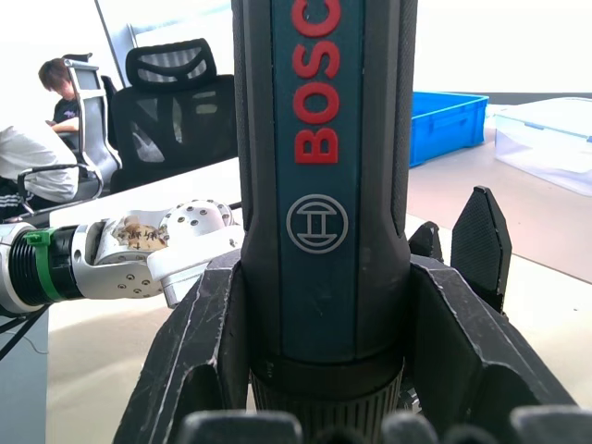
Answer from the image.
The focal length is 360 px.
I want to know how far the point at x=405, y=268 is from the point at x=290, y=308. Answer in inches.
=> Around 1.0 inches, point to point.
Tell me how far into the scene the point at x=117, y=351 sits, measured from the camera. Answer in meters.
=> Looks like 0.294 meters.
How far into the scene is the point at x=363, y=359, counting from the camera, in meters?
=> 0.074 meters from the camera.
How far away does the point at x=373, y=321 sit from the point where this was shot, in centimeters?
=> I'd estimate 7.3 centimeters.
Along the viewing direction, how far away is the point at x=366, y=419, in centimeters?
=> 7.9 centimeters from the camera.
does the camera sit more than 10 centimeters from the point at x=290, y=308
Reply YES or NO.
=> NO
